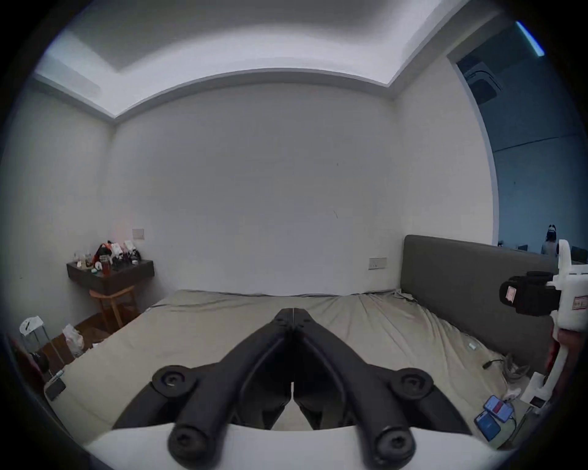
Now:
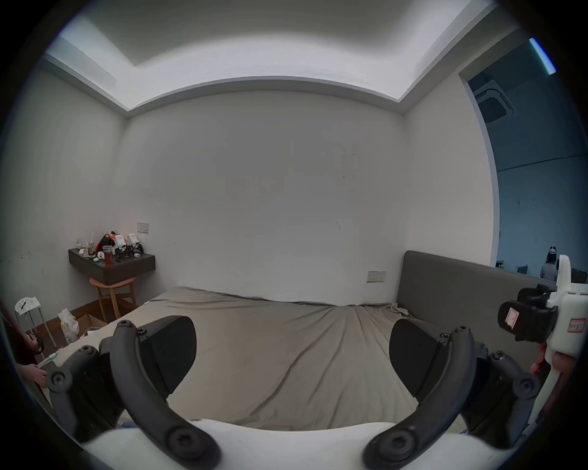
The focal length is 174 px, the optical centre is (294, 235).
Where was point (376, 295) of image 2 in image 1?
[379, 282]
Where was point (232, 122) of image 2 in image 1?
[220, 119]
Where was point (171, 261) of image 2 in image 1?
[169, 264]
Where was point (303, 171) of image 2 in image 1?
[295, 162]
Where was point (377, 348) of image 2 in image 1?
[385, 335]
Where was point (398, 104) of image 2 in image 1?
[388, 89]
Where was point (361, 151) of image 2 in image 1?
[353, 138]
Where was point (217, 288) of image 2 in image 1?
[218, 288]
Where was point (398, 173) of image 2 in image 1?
[392, 157]
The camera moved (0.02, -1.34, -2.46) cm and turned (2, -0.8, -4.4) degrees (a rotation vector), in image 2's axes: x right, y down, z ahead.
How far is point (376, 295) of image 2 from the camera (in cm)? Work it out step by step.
Match in image 1: (379, 282)
Lens distortion: too large to triangulate
Estimated depth ≈ 137.0 cm
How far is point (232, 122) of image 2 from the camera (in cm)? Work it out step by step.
Match in image 1: (220, 119)
Lens distortion: too large to triangulate
Estimated depth ≈ 125.9 cm
